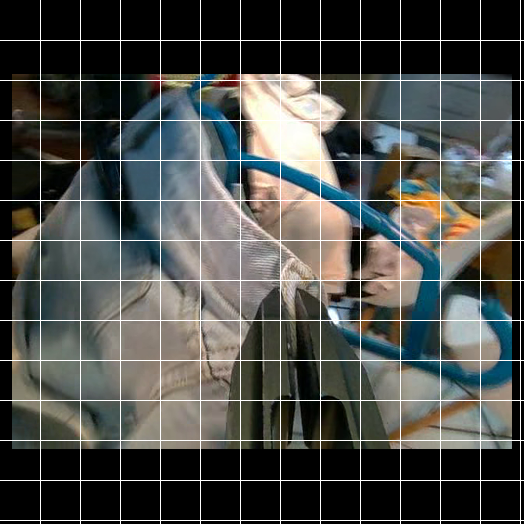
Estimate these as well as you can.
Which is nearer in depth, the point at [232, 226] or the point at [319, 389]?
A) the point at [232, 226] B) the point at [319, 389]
B
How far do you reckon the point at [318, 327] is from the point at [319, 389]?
18 millimetres.
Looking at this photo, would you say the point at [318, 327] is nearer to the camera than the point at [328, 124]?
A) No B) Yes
B
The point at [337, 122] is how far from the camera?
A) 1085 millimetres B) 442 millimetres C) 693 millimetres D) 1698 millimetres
C
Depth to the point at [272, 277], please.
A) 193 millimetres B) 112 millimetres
B
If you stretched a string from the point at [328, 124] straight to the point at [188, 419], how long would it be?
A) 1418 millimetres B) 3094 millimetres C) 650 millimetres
C
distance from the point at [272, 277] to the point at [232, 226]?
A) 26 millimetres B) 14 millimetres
A
